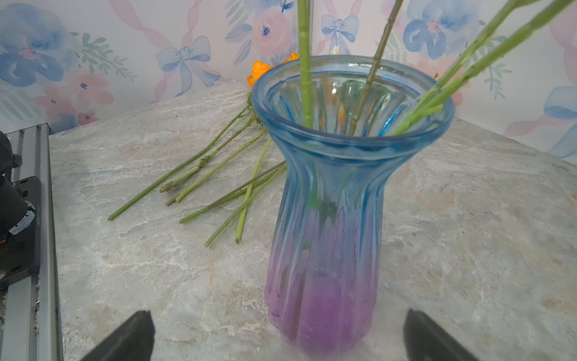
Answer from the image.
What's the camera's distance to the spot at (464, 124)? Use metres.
0.540 metres
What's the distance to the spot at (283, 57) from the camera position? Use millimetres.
862 millimetres
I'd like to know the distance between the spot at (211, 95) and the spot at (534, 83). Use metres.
0.652 metres
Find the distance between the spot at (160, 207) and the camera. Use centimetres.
38.6 centimetres
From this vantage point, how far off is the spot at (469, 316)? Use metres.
0.277 metres
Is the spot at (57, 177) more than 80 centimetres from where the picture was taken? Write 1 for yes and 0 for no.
0
